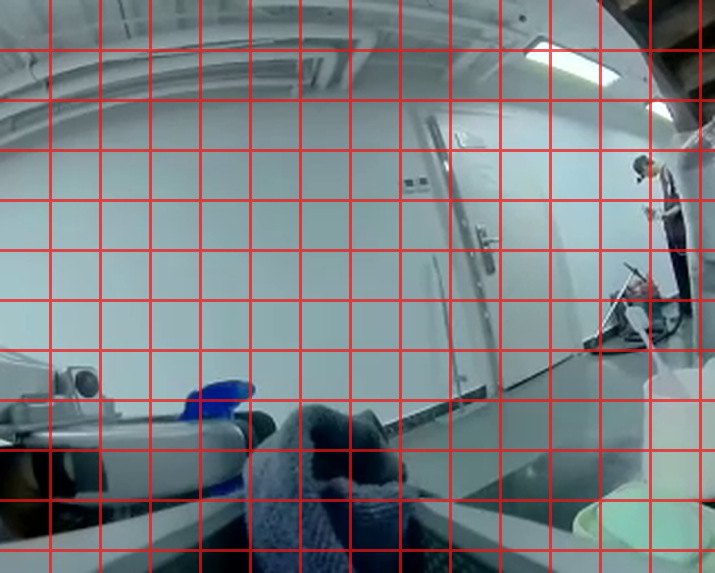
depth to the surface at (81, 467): 0.1 m.
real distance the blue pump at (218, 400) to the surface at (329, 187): 2.0 m.
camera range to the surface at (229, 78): 1.8 m.
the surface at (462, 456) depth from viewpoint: 1.4 m.
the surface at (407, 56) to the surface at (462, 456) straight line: 2.6 m.
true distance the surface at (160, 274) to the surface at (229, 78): 1.2 m.
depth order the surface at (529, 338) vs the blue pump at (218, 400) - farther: The surface at (529, 338).
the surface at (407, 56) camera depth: 2.3 m.
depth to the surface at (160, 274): 1.6 m.
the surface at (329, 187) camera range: 2.0 m.
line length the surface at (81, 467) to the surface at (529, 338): 2.6 m.
